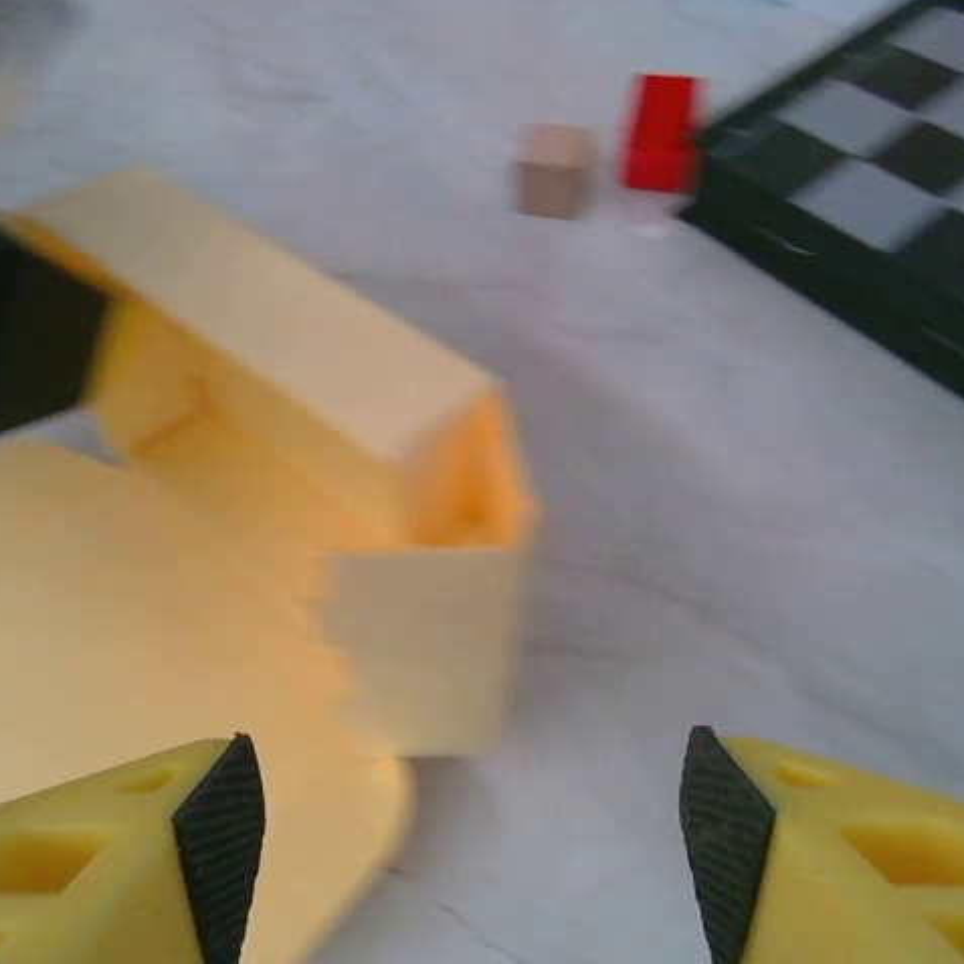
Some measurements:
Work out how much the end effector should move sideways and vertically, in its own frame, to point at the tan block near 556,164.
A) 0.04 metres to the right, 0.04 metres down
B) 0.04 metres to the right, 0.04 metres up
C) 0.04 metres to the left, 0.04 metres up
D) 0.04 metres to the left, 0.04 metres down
B
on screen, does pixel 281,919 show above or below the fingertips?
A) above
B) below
B
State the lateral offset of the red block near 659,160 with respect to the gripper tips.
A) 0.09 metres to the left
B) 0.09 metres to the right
B
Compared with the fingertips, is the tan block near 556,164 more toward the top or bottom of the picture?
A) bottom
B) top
B
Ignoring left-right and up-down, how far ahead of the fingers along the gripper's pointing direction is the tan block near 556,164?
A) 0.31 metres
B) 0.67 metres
A
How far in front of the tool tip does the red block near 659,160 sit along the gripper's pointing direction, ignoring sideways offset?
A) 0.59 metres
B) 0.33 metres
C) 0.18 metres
B
